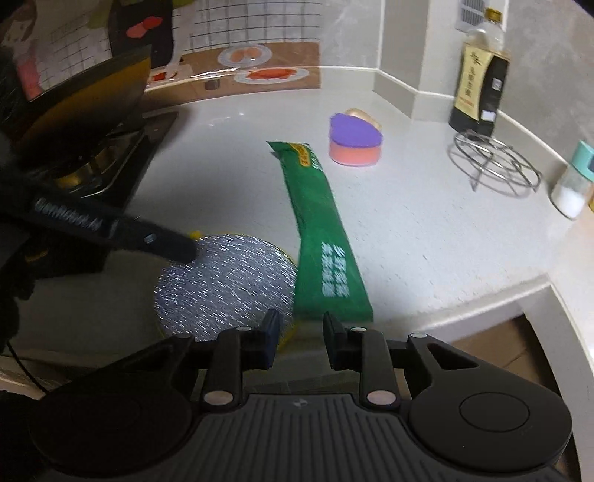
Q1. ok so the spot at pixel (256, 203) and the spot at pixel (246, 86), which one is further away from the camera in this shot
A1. spot at pixel (246, 86)

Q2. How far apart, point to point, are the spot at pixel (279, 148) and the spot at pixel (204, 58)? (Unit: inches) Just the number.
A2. 14.7

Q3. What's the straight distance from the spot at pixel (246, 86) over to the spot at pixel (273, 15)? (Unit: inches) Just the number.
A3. 7.2

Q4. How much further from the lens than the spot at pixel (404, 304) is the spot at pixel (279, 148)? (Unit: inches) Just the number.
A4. 5.8

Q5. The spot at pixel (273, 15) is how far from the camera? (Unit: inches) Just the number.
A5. 17.1

